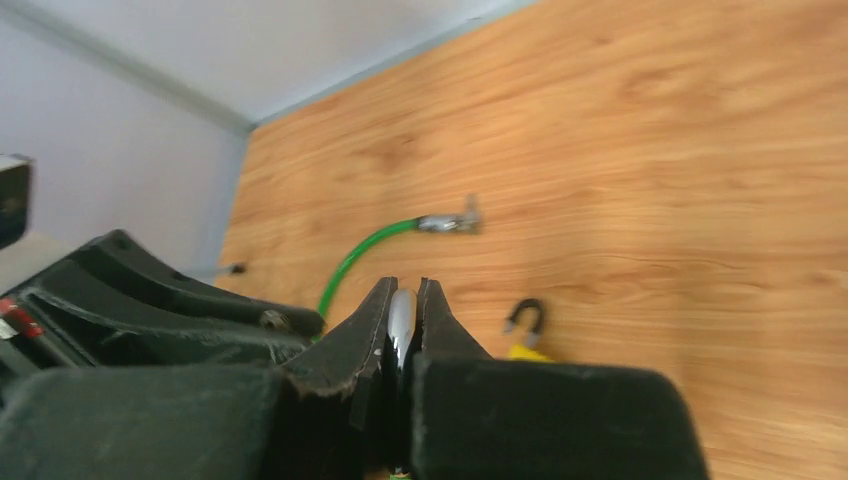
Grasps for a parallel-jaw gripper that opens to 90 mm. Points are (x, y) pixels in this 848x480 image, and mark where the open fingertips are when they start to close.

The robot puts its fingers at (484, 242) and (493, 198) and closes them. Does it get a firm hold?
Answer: No

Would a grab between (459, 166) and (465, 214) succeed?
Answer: No

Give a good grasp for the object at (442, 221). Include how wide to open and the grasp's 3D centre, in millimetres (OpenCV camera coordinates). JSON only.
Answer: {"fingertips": [[445, 243], [448, 209]], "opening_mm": 39, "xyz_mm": [30, -12, 474]}

